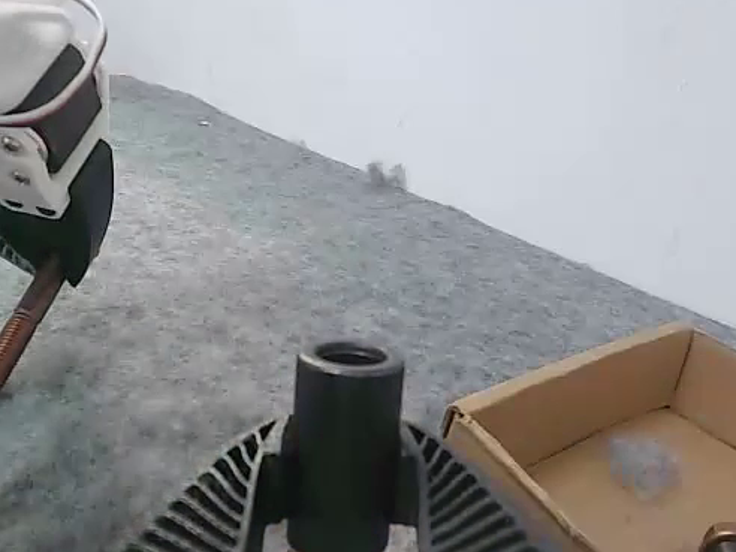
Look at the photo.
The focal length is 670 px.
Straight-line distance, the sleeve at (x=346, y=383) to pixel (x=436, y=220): 37.5 cm.
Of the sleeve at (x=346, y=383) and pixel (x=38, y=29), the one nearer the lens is the sleeve at (x=346, y=383).
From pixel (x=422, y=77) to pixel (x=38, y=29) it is 35.0 cm.
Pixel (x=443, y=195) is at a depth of 50.9 cm.
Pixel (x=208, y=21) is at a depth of 63.6 cm.
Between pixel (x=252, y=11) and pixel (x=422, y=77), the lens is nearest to pixel (x=422, y=77).
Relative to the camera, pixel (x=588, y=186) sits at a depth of 43.8 cm.
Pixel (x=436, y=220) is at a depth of 47.6 cm.
